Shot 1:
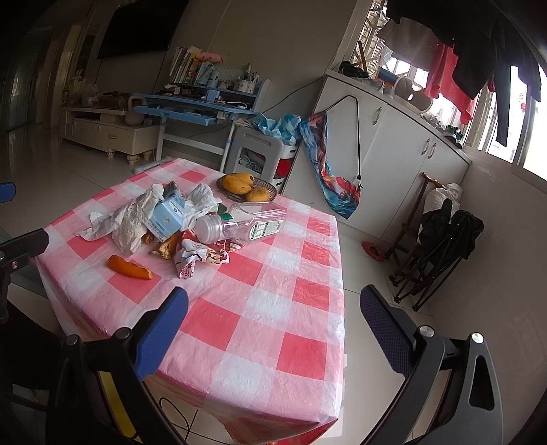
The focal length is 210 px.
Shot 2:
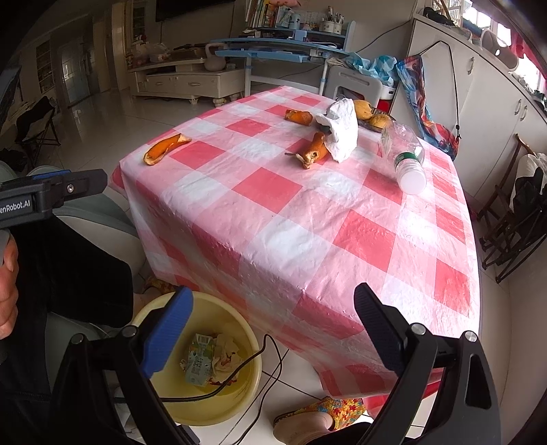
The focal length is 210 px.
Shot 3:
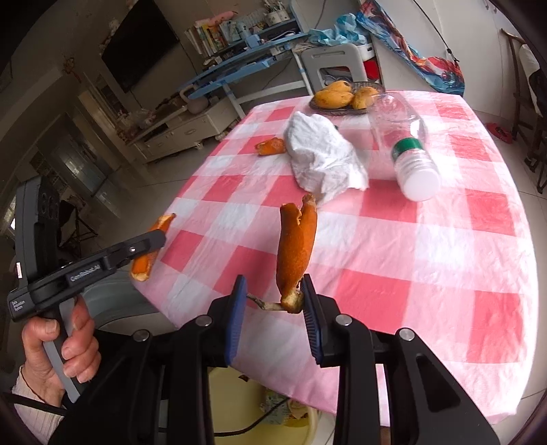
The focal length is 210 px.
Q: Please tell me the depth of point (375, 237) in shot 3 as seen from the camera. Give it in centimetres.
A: 16.4 centimetres.
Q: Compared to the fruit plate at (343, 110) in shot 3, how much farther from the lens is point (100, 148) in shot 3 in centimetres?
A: 262.8 centimetres.
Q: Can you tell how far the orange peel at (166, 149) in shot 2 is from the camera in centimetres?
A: 23.2 centimetres.
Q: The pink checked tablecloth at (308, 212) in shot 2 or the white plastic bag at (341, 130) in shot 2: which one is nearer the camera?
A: The pink checked tablecloth.
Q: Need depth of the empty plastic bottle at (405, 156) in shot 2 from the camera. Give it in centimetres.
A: 22.3 centimetres.
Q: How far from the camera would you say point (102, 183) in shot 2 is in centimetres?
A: 11.4 centimetres.
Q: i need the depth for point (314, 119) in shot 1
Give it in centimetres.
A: 109.2 centimetres.
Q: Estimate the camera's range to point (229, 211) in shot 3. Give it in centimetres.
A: 26.0 centimetres.
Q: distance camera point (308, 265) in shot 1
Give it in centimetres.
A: 36.0 centimetres.
